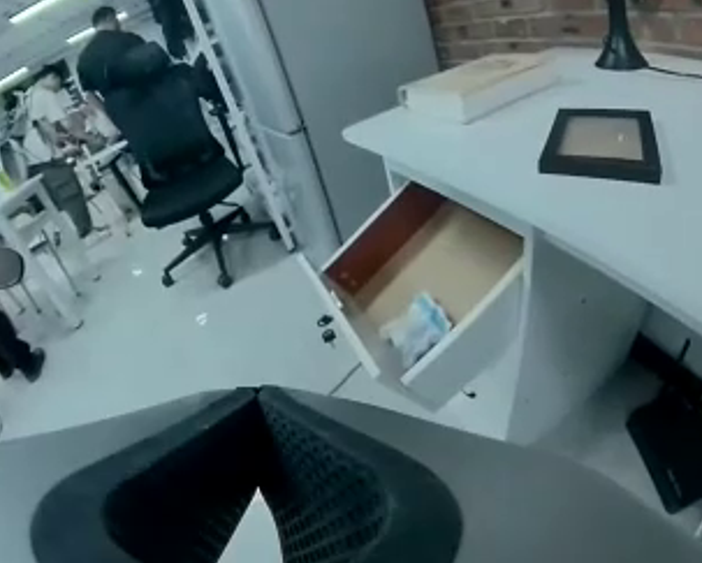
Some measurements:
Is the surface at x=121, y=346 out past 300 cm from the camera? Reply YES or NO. NO.
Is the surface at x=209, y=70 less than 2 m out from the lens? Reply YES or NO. YES.
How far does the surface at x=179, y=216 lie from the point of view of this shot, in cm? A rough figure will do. 137 cm.
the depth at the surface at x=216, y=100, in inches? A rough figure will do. 49 in.
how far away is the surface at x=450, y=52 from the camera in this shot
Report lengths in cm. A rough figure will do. 99 cm.
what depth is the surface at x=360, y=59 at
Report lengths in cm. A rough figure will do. 86 cm.
